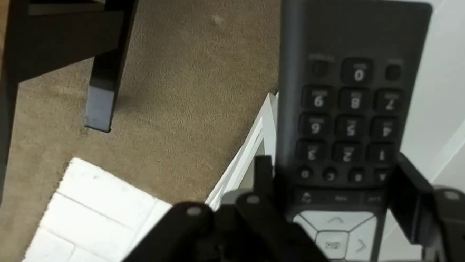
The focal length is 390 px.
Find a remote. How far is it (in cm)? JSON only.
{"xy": [352, 38], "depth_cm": 12.4}
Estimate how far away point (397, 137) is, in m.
0.138
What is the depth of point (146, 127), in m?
1.259
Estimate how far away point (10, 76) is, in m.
0.511
